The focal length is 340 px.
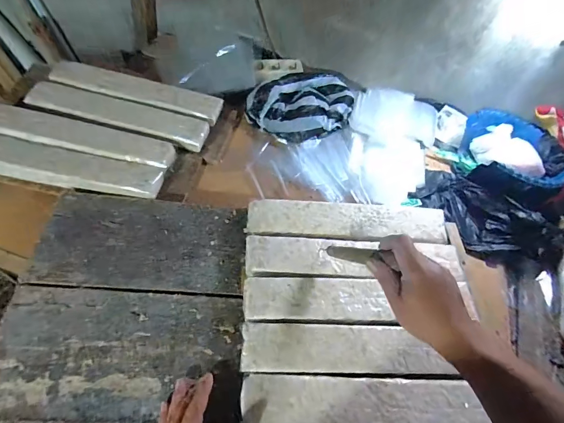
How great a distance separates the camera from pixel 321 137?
0.798m

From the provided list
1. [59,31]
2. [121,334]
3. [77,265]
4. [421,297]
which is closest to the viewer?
[421,297]

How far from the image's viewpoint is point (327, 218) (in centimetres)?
60.5

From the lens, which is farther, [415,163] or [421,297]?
[415,163]

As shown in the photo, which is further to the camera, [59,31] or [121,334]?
[59,31]

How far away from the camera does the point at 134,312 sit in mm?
505

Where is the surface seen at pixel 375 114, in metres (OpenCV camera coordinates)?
(0.225, -0.234, 0.816)

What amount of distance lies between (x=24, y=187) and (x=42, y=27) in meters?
0.757

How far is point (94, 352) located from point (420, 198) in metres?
0.649

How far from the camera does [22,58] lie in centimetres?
119.1

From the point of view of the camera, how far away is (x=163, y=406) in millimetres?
437

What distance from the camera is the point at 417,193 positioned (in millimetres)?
729

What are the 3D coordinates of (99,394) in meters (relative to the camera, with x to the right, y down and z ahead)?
(-0.238, 0.239, 0.443)

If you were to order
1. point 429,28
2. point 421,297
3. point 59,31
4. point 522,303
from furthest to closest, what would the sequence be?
1. point 59,31
2. point 429,28
3. point 522,303
4. point 421,297

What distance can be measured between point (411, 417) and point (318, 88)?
70.4 cm

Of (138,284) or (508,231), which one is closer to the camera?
(138,284)

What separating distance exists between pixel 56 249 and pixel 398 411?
1.846 feet

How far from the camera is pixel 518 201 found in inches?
26.13

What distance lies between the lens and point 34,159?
2.048 ft

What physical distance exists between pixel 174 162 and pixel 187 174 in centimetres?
3.8

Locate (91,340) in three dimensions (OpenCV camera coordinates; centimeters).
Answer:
(-26.8, 18.1, 47.7)

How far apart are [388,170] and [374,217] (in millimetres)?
184

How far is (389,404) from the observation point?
1.491 ft
